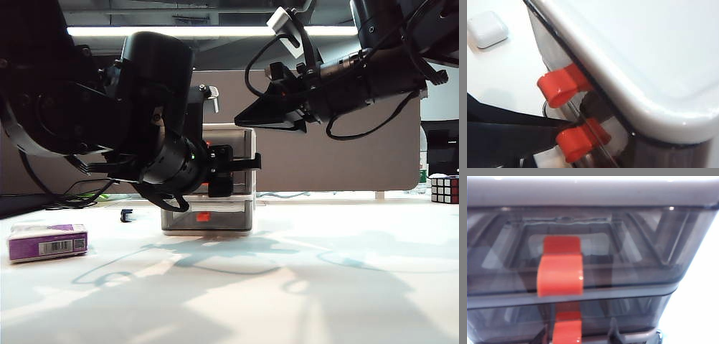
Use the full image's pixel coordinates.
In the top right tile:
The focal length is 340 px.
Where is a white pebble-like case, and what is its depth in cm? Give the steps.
Position in the image: (488, 28)
Edges: (471, 38), (501, 20)
Size in the image = sqrt((501 - 471)**2 + (38 - 20)**2) = 35 px
Real size ~ 4.2 cm
Depth = focal length * real size / size in the image = 340 * 4.2 / 35 = 40.8 cm
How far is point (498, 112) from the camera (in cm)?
19.9
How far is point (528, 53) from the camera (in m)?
0.395
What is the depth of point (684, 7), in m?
0.157
